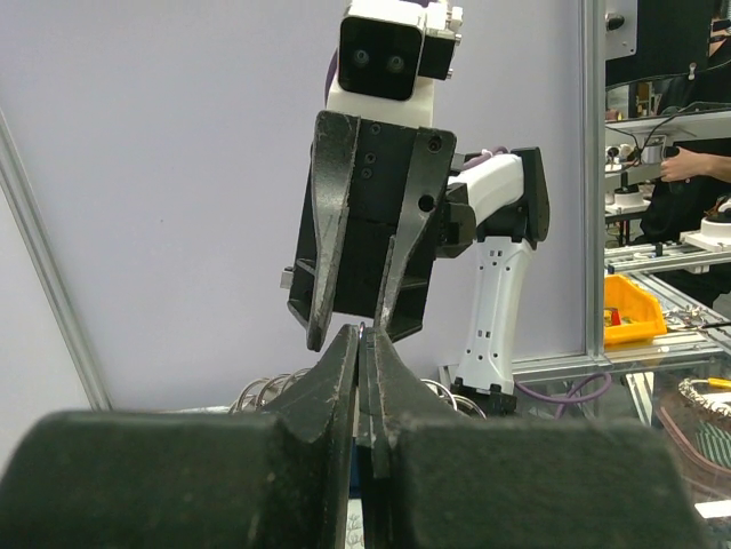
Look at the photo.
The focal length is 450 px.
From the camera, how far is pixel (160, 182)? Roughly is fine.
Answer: 80 cm
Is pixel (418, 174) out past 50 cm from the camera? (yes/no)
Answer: No
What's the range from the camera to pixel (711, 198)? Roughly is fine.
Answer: 123 cm
